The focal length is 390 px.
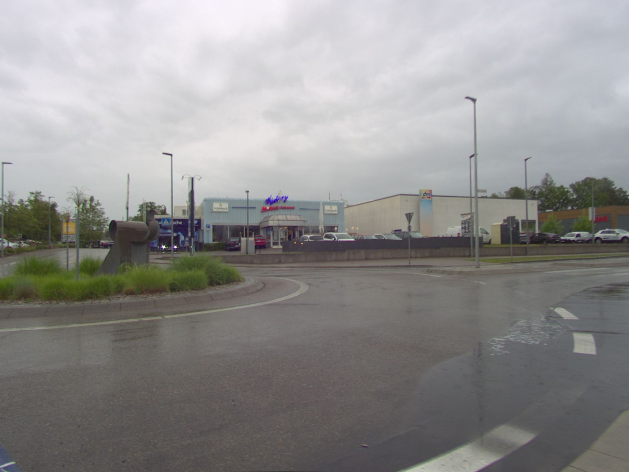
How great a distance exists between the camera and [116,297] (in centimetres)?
936

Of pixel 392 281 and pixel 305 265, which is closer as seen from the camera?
pixel 392 281

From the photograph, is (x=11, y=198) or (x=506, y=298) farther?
(x=11, y=198)

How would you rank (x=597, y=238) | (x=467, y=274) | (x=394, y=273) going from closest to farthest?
(x=467, y=274) → (x=394, y=273) → (x=597, y=238)

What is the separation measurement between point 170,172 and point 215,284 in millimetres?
20309

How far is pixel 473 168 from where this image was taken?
1986cm

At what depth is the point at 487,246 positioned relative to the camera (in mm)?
34095

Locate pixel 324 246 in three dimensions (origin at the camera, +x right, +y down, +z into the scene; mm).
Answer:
(754, 738, 29739)

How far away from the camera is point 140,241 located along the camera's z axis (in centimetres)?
1387

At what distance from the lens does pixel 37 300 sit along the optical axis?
352 inches

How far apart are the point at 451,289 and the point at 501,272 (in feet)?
20.6

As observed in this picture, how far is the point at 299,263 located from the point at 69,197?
1727cm

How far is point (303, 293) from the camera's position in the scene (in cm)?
1116

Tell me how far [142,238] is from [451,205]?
154ft

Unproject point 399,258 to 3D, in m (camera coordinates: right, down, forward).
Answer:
(6.10, 1.58, 29.02)

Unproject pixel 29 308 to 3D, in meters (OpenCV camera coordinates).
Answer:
(-6.28, 1.54, 8.21)

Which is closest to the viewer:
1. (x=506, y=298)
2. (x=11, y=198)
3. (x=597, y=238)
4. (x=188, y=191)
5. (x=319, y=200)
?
(x=506, y=298)

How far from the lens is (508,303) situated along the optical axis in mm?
9401

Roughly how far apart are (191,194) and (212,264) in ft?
64.2

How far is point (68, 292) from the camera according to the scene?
9099 millimetres

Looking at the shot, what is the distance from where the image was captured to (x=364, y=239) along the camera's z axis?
1216 inches

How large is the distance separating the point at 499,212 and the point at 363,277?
156ft

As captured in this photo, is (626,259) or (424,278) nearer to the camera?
(424,278)
